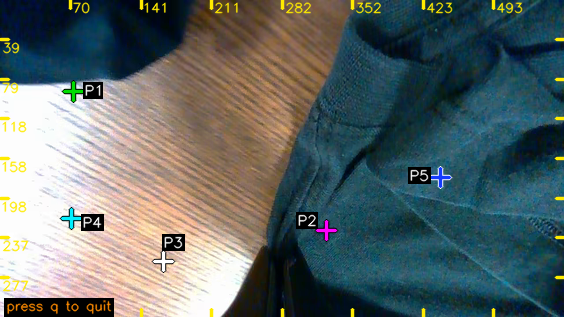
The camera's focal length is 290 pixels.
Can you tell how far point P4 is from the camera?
Approximately 8.7 cm
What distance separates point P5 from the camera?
Approximately 8.9 cm
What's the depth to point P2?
Approximately 9.3 cm
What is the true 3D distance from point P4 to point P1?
Approximately 3.9 cm
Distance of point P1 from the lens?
Approximately 7.6 cm
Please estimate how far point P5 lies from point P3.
Approximately 9.4 cm
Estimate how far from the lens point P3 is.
Approximately 9.4 cm
